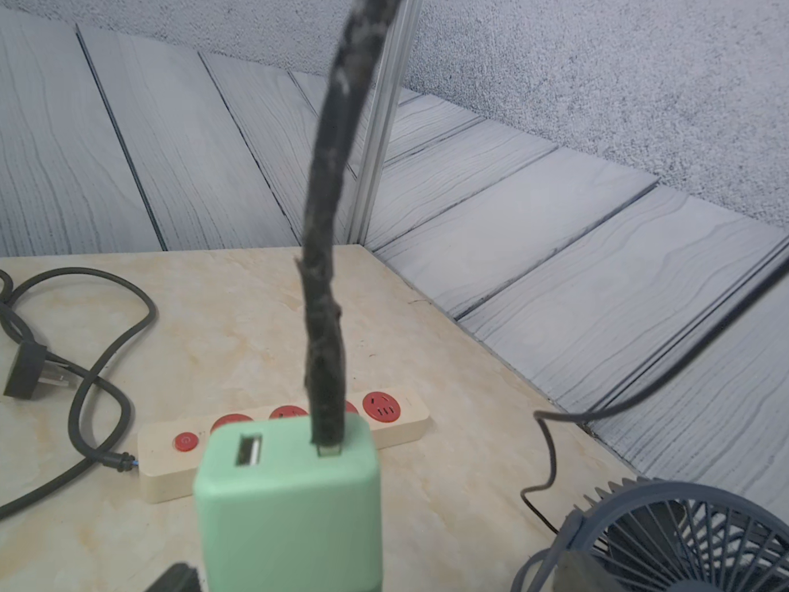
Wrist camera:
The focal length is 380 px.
Operator: how much to nudge the hand left or right for the dark blue desk fan seen at (708, 577)
Reply in plain English.
Robot: The side offset from the fingertips to the dark blue desk fan seen at (708, 577) works out to 18.5 cm right.
Operator: What lateral offset do the fingertips have to make up to be aligned with the cream power strip seen at (166, 476)? Reply in plain English.
Robot: With respect to the gripper tips, the lateral displacement of the cream power strip seen at (166, 476) is 13.2 cm left.
Operator: Still short of the dark blue desk fan seen at (708, 577) after the jaws advance 10 cm straight ahead?
Robot: No
Operator: How much approach distance remains between the fingertips and the cream power strip seen at (166, 476)? Reply in plain English.
Robot: Counting only the direction the gripper points, the cream power strip seen at (166, 476) is ahead of the jaw tips by 13.3 cm.
Operator: To get the dark blue desk fan seen at (708, 577) straight ahead of the gripper, up or down in its camera view? Reply in plain English.
Robot: Seen from the hand camera, aiming at the dark blue desk fan seen at (708, 577) calls for a shift down.
